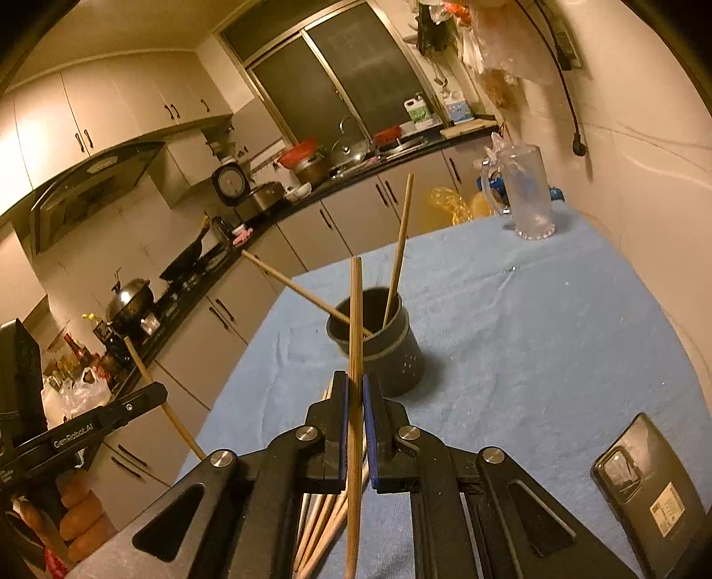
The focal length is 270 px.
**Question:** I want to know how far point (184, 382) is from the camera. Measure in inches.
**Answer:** 36.2 inches

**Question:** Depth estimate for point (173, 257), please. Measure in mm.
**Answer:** 1469 millimeters

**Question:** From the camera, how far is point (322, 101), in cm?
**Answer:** 158.7 centimeters

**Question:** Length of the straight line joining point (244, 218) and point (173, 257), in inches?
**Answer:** 21.5 inches

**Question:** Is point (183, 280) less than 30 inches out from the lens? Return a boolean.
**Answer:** false

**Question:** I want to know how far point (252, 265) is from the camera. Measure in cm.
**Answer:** 141.0 centimeters

